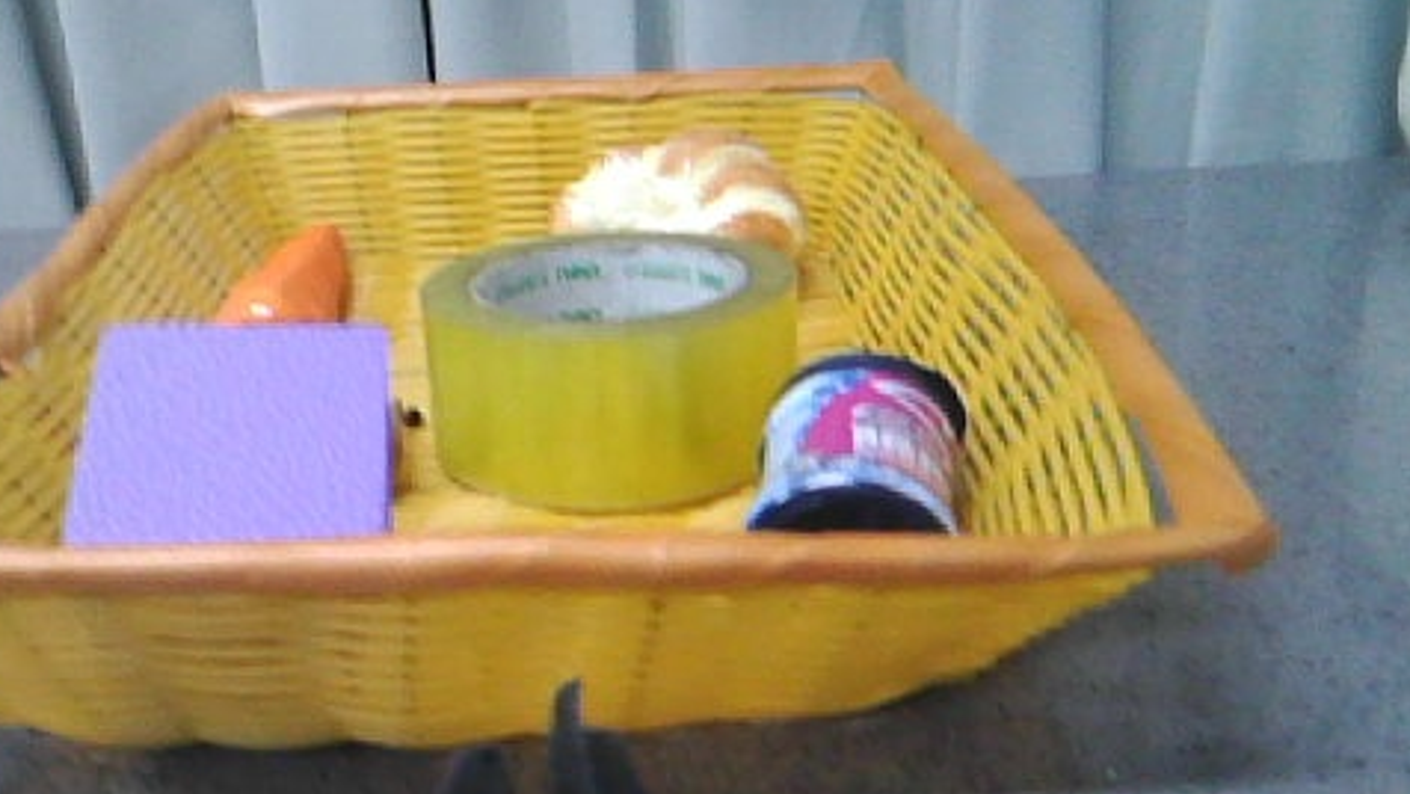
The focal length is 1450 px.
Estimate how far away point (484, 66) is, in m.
0.739
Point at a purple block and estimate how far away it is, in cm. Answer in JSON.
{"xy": [223, 431], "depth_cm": 29.0}
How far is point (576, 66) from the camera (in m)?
0.745
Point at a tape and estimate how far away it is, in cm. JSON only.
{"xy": [605, 368], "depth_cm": 38.1}
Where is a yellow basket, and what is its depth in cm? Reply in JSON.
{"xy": [119, 620], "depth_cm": 26.5}
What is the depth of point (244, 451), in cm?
28.7
